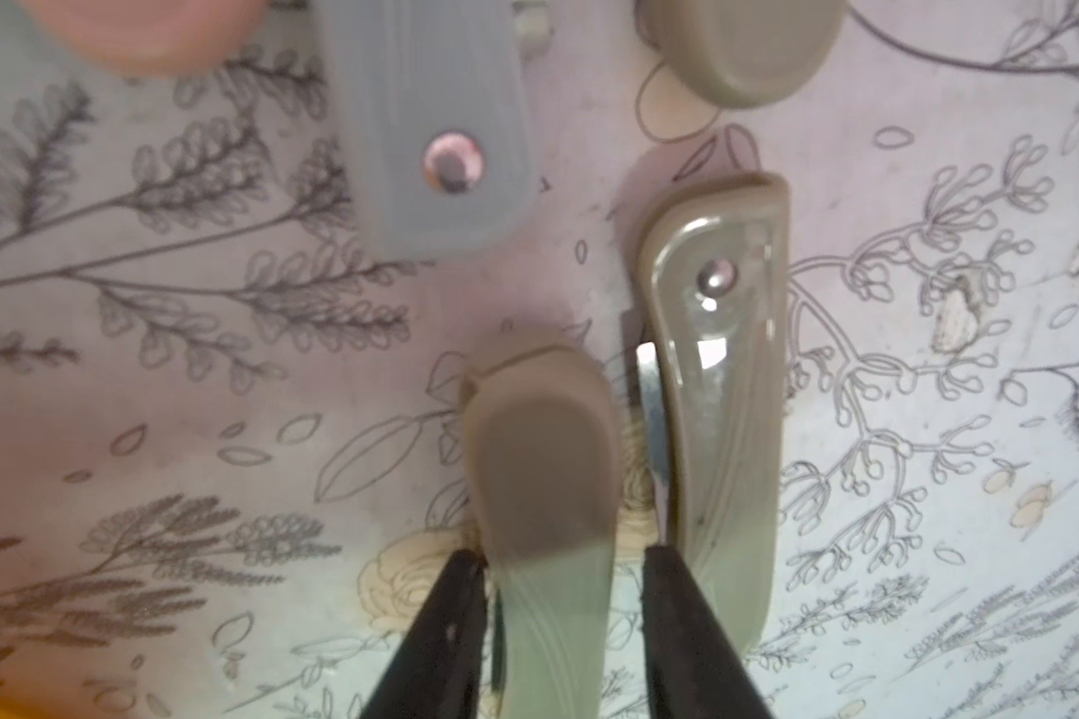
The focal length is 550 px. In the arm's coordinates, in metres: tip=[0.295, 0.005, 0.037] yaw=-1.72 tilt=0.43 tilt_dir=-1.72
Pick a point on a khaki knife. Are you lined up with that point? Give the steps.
Khaki knife: at (540, 451)
Where the gripper would land: (563, 593)
Offset right in the image ≈ -0.004 m
Offset up in the image ≈ 0.033 m
Image right, in the arm's axes = (cos(yaw), sin(yaw)) = (cos(-1.72), sin(-1.72)) = (-0.149, -0.989)
Image up, in the arm's axes = (-sin(yaw), cos(yaw)) = (0.989, -0.149)
Move = offset right · image right + offset up · image up = -0.004 · (-0.149, -0.989) + 0.033 · (0.989, -0.149) = (0.033, -0.001) m
New position = tip + move = (0.295, 0.005) + (0.033, -0.001) = (0.328, 0.004) m
Length of the move = √(0.033² + (-0.001)²) = 0.033 m
Lined up (within 0.02 m)? 0.033 ≥ 0.02, so no
